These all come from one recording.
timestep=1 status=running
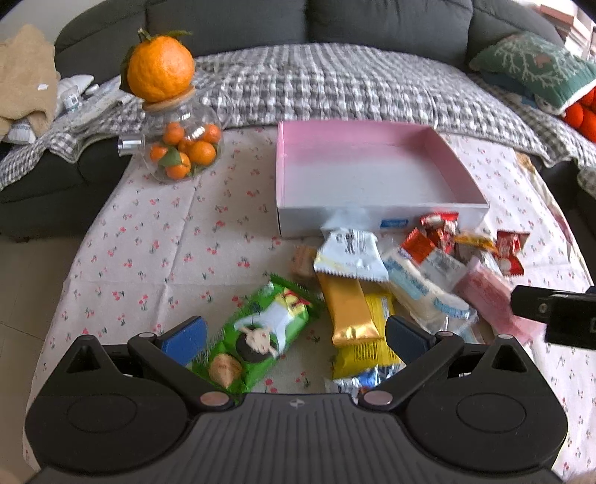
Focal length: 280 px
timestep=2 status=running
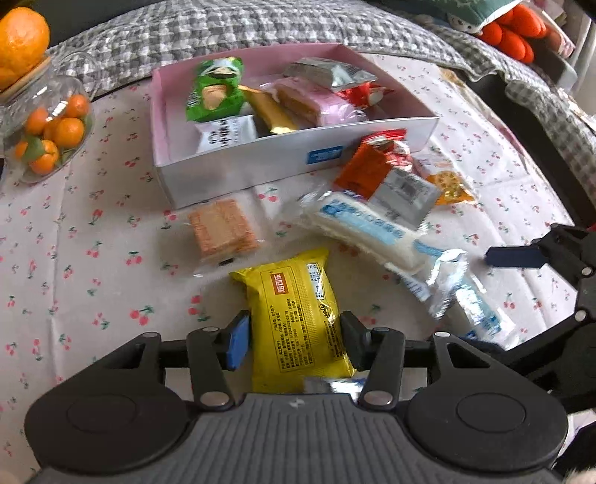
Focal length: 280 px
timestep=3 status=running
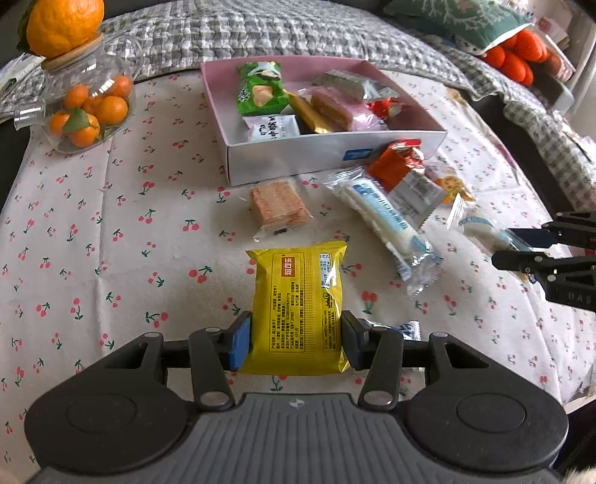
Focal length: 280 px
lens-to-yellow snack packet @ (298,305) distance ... 0.142 meters
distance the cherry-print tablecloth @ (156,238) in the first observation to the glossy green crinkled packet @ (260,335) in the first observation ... 0.210 meters
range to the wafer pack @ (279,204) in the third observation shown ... 0.211 meters
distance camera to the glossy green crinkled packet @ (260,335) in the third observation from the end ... 0.200 meters
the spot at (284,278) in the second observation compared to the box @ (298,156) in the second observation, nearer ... the spot at (284,278) in the second observation
